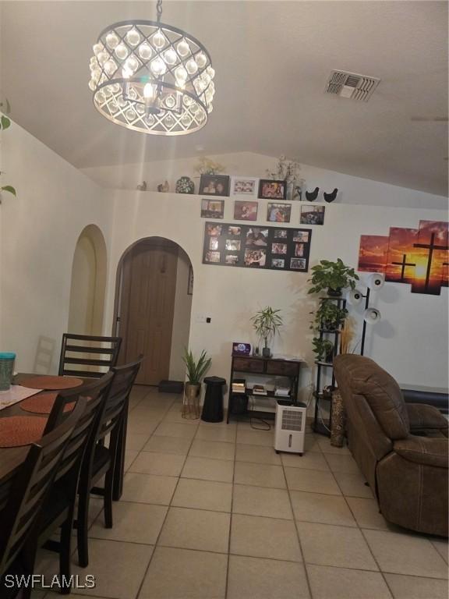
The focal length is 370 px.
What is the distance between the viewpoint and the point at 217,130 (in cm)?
418

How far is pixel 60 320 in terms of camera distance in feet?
11.0

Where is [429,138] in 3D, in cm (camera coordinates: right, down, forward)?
(195, -153, 349)

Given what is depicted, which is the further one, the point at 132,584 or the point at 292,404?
the point at 292,404

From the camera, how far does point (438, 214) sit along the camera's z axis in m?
4.30

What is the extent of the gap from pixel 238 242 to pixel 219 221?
335 millimetres

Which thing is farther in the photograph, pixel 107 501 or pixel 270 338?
pixel 270 338

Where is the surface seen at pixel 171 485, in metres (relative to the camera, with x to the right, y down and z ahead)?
(-0.38, 1.34, 2.65)

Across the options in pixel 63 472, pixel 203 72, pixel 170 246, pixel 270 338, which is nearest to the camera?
pixel 63 472

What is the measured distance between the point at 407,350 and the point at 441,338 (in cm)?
42

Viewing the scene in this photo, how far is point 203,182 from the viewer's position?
4.48 m

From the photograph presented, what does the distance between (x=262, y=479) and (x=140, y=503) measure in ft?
3.19

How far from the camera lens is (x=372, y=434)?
7.79 feet

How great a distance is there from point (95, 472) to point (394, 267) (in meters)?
3.85

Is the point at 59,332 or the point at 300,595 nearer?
the point at 300,595

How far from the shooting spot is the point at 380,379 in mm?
2383

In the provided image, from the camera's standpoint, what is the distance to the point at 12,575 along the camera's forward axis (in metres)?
1.16

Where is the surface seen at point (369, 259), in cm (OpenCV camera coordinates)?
(174, -48, 438)

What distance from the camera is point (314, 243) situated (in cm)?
440

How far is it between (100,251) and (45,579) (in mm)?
3315

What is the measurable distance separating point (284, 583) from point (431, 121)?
11.8 feet

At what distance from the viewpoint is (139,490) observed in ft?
8.34

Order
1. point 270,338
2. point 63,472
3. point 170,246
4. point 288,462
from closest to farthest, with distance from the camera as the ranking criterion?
point 63,472
point 288,462
point 270,338
point 170,246
